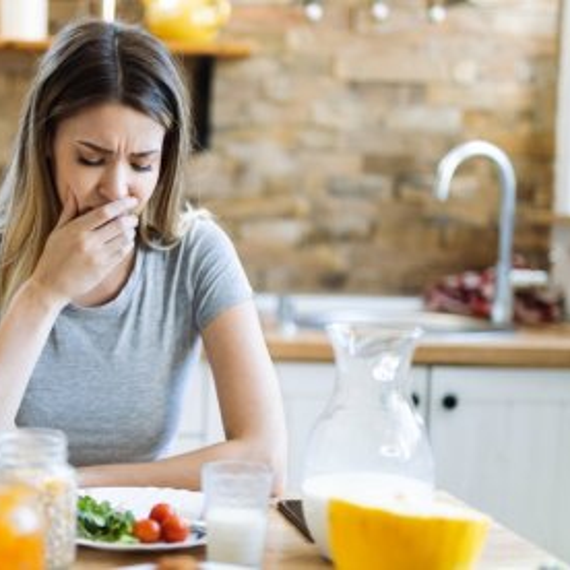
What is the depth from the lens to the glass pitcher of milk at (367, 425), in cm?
122.2
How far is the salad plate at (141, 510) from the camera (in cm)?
145.6
